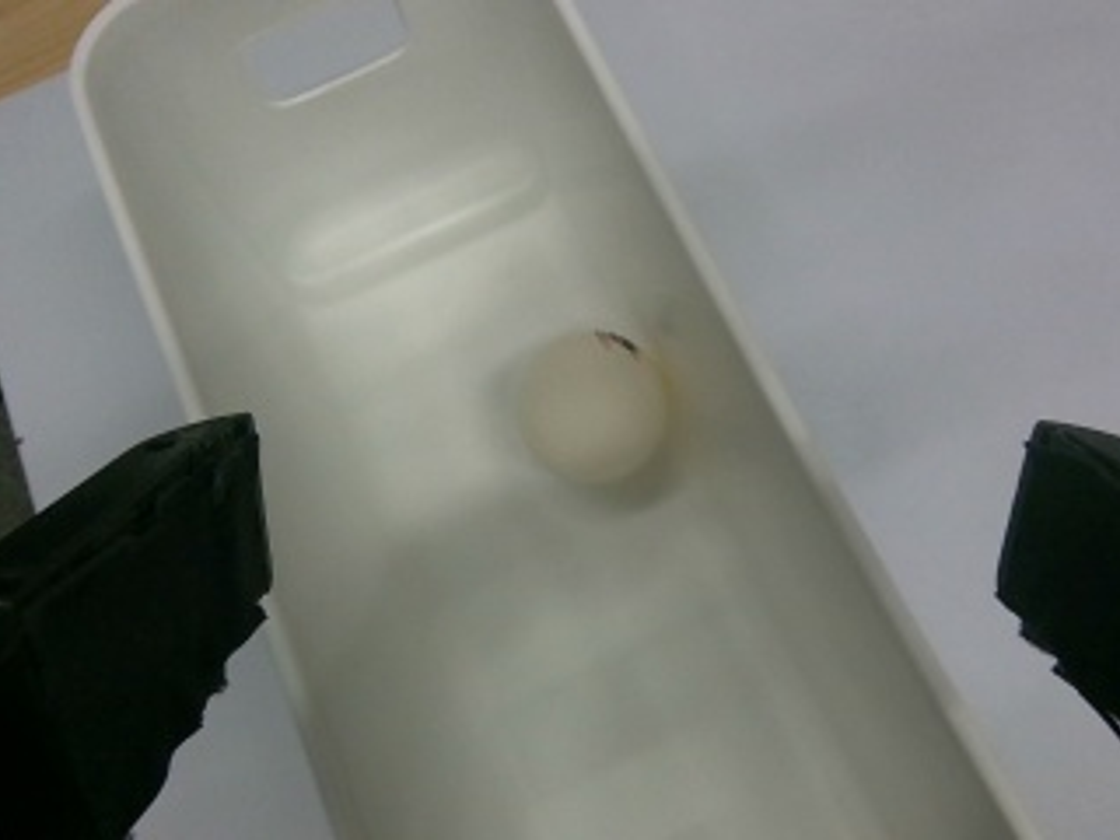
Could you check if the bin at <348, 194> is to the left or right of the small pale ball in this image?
left

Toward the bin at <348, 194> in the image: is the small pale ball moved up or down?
up

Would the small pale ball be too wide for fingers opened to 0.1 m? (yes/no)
No

